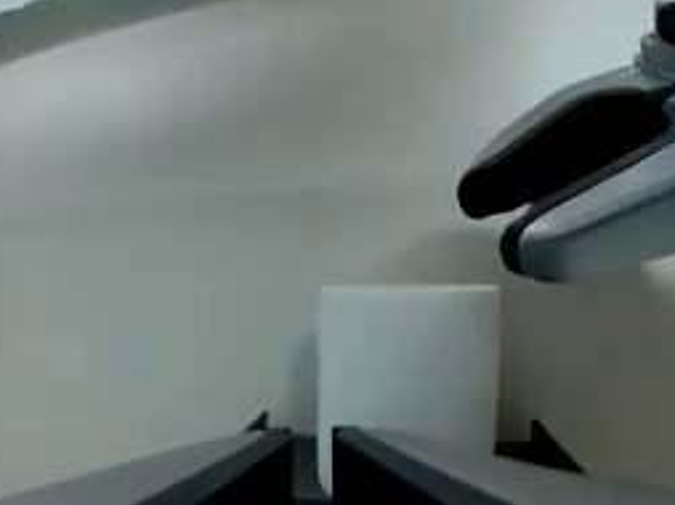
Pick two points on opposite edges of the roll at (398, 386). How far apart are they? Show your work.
Real size ≈ 8.6 cm
Edges: (317, 386), (498, 386)
Apparent size = 498 − 317 = 181 px
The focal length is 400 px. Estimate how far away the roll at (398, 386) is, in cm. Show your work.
Depth = focal length × real size ÷ apparent size = 400 × 8.6 ÷ 181 = 19.0 cm
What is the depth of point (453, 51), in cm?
27.5
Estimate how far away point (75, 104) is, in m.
0.35
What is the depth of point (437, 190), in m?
0.26
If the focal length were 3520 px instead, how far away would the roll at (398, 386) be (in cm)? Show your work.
Depth = focal length × real size ÷ apparent size = 3520 × 8.6 ÷ 181 = 167.2 cm
